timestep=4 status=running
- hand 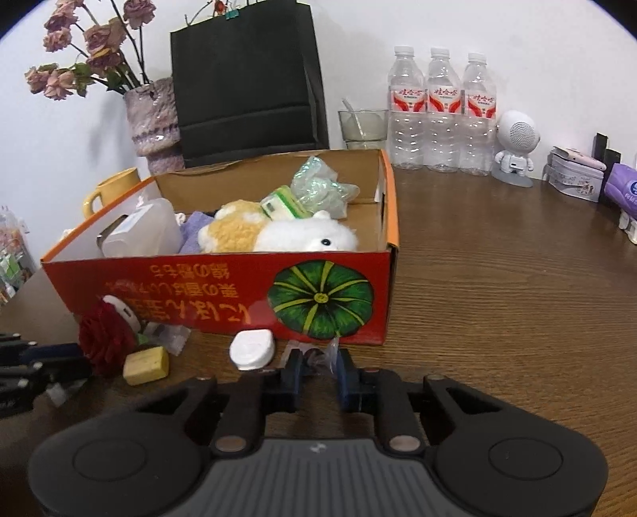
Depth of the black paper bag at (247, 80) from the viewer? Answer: 37.7 centimeters.
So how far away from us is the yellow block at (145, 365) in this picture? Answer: 16.9 centimeters.
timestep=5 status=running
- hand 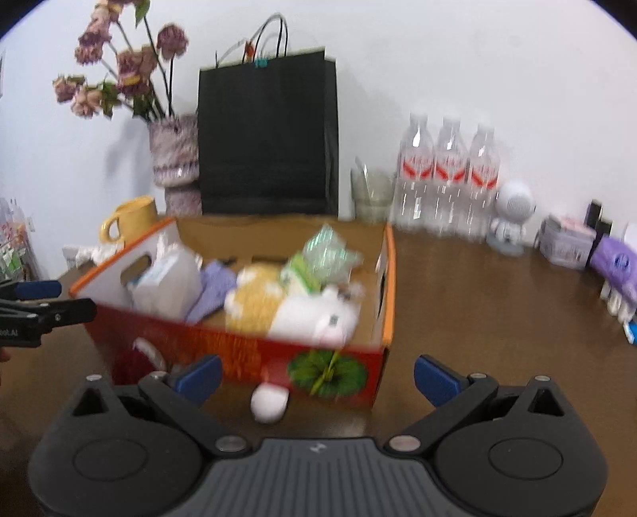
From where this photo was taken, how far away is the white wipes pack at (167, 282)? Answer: 27.7 centimeters.
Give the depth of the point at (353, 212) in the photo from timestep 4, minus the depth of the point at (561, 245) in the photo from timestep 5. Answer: -9.3 centimeters.
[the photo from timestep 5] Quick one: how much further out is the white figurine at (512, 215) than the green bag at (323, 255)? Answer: 10.2 centimeters.
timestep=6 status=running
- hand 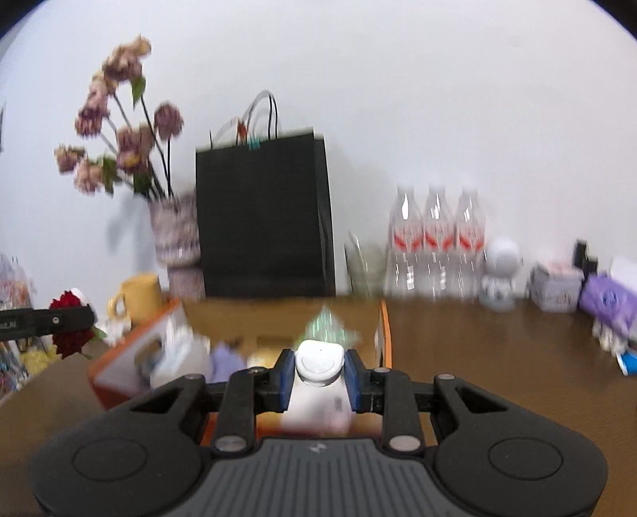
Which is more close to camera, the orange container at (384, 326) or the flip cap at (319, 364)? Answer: The flip cap.
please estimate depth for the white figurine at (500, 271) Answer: 49.6 centimeters.
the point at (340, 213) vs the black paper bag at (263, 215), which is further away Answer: The point at (340, 213).
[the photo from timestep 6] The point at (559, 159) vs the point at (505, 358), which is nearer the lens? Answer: The point at (505, 358).
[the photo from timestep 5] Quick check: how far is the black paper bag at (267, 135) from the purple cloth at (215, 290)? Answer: 28.6 centimeters.
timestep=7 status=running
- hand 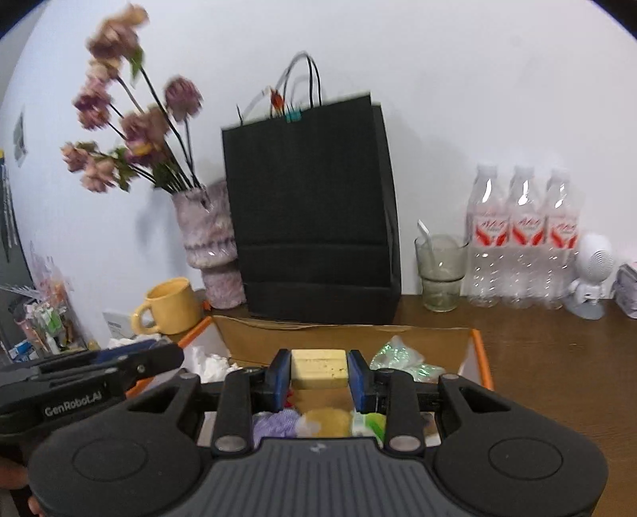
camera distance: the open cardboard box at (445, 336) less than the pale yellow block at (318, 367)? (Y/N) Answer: N.
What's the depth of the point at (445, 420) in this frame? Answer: 7.5 centimeters.
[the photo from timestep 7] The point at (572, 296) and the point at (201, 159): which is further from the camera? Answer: The point at (201, 159).
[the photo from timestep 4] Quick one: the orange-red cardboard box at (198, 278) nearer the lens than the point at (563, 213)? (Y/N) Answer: Y.
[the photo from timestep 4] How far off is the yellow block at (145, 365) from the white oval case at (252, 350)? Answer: 7.7 centimeters.
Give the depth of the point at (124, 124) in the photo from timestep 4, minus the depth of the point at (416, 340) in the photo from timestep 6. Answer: 12.4 centimeters.
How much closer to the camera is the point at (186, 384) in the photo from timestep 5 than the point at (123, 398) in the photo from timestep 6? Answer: 14.9 centimeters.
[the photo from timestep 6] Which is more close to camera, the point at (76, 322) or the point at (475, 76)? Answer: The point at (76, 322).
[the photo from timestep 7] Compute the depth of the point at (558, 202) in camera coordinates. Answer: 32.5 centimeters.
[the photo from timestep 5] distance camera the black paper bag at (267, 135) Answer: 45.2 centimeters.
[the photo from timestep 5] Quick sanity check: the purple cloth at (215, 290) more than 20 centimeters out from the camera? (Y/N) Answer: Y.
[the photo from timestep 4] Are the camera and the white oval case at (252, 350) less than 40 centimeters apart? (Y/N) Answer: Y.
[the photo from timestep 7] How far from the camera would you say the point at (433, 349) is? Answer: 29.8 centimeters.
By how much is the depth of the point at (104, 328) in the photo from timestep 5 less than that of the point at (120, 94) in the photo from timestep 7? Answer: 30.1 centimeters.
